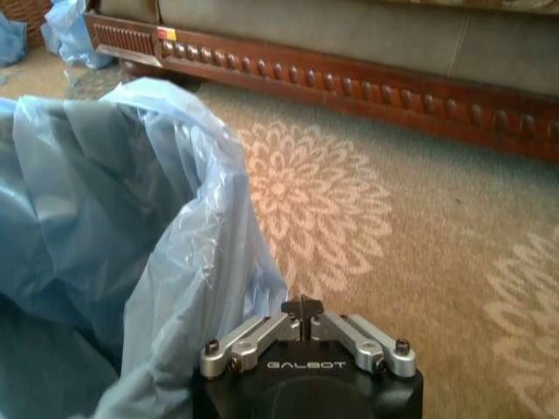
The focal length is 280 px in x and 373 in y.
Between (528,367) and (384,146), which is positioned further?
(384,146)

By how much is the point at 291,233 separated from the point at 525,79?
43.9 cm

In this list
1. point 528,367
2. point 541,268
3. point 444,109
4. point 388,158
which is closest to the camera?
point 528,367

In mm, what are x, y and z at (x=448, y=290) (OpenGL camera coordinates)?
(255, -87, -435)

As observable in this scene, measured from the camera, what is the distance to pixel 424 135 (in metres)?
0.710

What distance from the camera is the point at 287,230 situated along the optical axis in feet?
1.691

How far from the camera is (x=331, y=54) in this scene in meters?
0.582

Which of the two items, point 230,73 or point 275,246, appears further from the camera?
point 230,73

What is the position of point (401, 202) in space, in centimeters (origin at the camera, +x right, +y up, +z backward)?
(23.4, 1.7, -55.9)

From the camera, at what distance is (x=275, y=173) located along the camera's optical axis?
24.37 inches

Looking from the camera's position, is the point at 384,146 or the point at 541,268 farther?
the point at 384,146

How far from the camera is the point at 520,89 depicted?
1.586ft

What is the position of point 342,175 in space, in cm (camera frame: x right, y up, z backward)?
(13.0, 6.4, -61.6)

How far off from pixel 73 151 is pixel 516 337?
53.8 centimetres

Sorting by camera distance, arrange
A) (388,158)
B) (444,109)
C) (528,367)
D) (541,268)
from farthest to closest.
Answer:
(388,158) > (444,109) > (541,268) > (528,367)

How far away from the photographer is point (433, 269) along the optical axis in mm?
460

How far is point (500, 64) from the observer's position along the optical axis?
47.7 centimetres

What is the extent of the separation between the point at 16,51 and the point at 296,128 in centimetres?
104.6

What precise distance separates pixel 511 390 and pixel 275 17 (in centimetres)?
60.8

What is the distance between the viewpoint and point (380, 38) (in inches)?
20.97

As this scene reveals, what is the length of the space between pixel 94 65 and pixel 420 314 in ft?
3.731

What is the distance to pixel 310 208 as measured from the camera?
551mm

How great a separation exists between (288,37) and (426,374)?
1.728 feet
